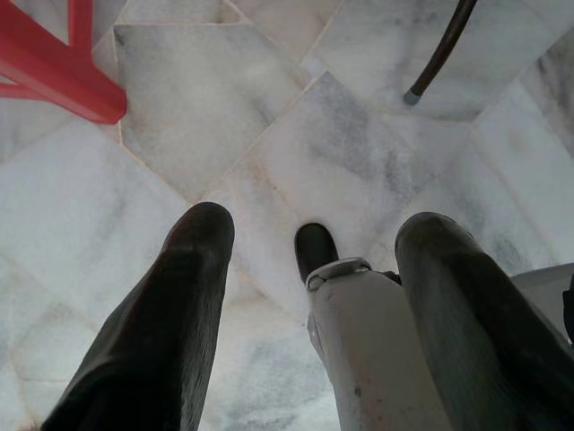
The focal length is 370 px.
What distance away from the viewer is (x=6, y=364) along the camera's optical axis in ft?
2.13

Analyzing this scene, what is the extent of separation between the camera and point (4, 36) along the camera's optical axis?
398mm

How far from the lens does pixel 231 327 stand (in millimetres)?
645

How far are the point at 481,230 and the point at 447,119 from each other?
207 millimetres

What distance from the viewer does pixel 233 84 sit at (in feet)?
2.09

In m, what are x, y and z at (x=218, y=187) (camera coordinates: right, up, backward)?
(-0.126, 0.047, -0.639)

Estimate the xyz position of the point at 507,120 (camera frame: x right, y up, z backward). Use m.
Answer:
(0.389, 0.166, -0.641)

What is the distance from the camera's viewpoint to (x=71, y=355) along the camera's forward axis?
25.49 inches

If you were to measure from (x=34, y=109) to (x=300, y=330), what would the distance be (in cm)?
61.3

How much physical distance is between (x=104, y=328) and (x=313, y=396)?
666 millimetres

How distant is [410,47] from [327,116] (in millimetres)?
191

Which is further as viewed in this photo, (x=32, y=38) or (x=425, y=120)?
(x=425, y=120)

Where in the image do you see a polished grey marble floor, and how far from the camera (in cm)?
[296, 161], 63.9 cm

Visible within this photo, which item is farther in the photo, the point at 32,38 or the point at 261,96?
the point at 261,96

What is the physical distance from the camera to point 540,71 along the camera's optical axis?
64.1cm

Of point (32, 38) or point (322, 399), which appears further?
point (322, 399)

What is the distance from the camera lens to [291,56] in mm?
635

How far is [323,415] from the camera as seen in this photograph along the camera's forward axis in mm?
650
